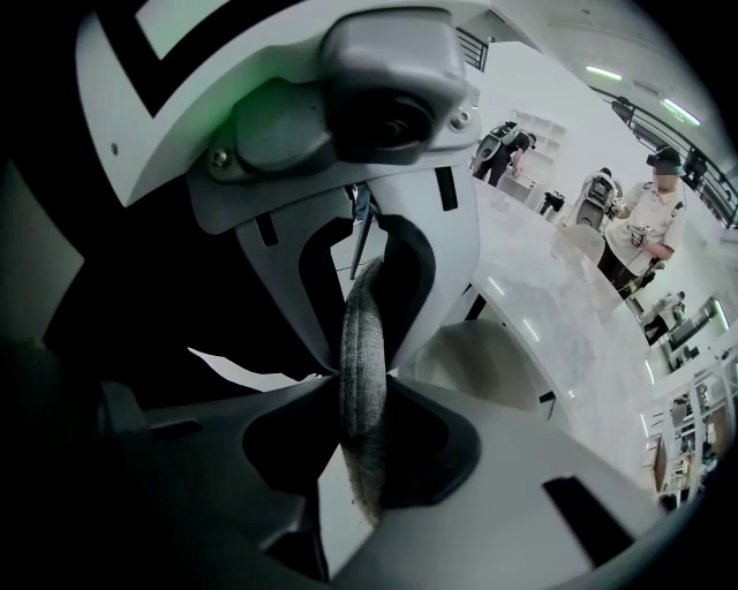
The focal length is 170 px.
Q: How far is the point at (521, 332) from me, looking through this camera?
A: ~0.164 m
